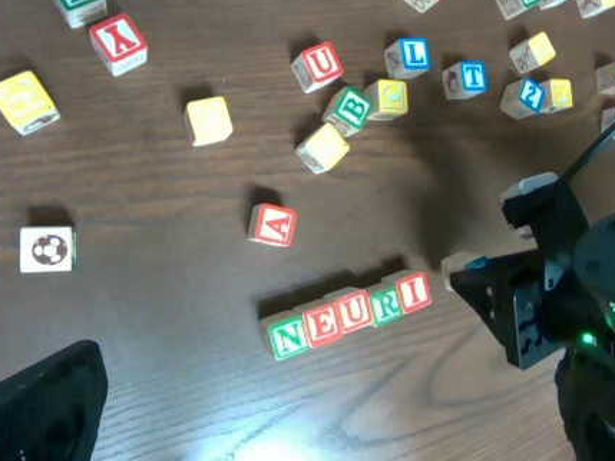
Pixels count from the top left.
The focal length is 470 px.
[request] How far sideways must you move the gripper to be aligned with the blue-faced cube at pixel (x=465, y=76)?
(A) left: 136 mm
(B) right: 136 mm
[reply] B
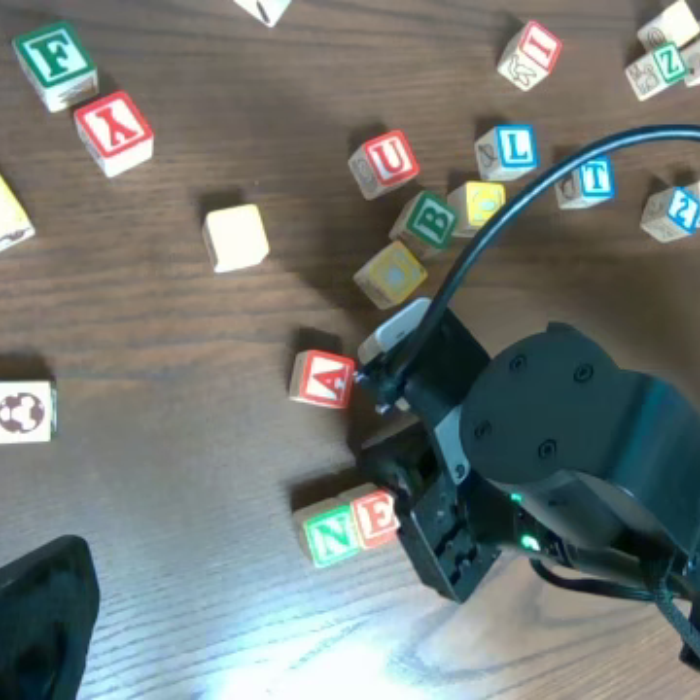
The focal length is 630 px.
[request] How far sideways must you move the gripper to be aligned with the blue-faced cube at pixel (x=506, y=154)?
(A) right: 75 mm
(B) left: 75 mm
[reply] A
